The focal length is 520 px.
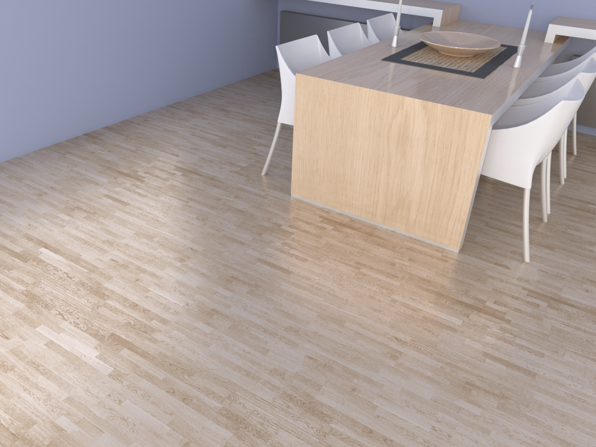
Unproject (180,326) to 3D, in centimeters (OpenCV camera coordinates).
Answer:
(-47, 41, 205)

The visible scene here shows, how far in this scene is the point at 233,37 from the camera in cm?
475

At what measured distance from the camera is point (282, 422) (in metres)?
1.68

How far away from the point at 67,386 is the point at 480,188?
2536 mm

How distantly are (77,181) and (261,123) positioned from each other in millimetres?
1506

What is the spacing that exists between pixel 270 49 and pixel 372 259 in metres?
3.48

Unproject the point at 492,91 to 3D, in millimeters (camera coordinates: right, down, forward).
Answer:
(949, -644, 2523)

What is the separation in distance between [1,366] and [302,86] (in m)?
1.83

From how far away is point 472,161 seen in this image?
7.70 feet

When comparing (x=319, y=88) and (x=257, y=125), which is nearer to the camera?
(x=319, y=88)

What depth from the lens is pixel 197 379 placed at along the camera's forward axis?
5.98 feet

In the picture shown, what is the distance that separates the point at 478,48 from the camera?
297 cm

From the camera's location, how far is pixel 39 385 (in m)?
1.77

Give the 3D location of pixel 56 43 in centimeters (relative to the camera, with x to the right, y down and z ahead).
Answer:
(-155, -116, 332)

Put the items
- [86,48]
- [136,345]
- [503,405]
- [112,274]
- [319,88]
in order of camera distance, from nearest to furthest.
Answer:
[503,405], [136,345], [112,274], [319,88], [86,48]

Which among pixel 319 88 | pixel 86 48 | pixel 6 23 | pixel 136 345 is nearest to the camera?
pixel 136 345

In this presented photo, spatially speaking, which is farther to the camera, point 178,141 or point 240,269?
point 178,141

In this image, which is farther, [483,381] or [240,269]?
[240,269]

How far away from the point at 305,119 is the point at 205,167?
87 cm

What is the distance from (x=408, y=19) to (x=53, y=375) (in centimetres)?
403

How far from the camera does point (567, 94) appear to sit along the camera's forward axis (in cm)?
255

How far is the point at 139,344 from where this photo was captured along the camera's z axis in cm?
196

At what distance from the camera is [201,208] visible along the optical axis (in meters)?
2.86
